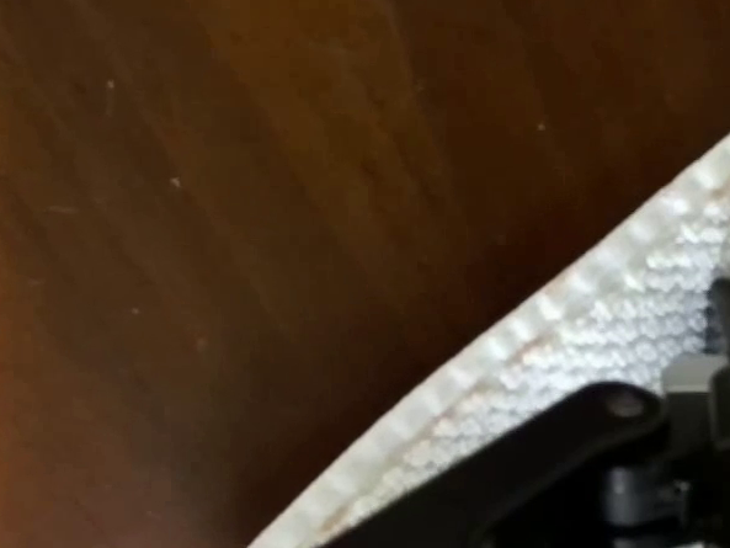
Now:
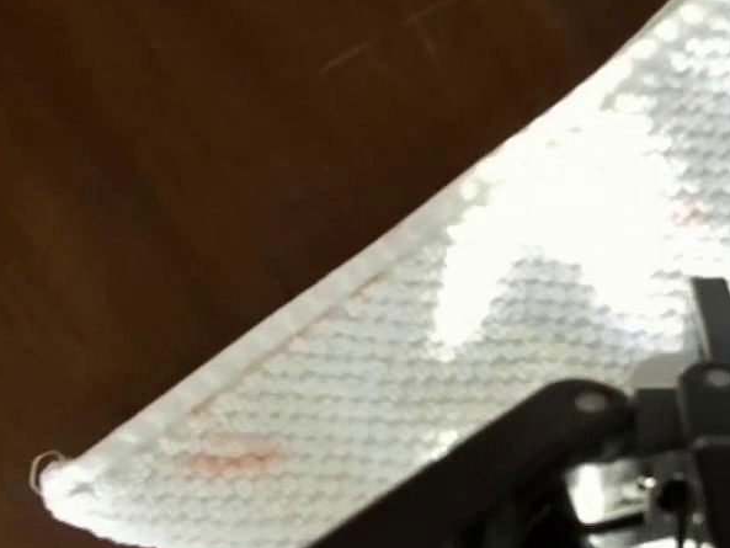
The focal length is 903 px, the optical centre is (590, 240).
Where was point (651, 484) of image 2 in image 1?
moved
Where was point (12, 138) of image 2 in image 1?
out of view
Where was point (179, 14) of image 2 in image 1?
out of view
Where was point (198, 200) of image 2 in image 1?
out of view
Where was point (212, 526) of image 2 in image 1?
out of view
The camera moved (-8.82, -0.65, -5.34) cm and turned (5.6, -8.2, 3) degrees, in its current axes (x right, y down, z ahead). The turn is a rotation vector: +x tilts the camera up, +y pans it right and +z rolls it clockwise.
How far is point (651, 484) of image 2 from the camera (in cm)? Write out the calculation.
Match in image 1: it moved, so can't triangulate
Estimated depth ≈ 12.2 cm
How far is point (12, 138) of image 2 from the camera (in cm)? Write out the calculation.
Match in image 1: out of view, so can't triangulate
Estimated depth ≈ 20.6 cm
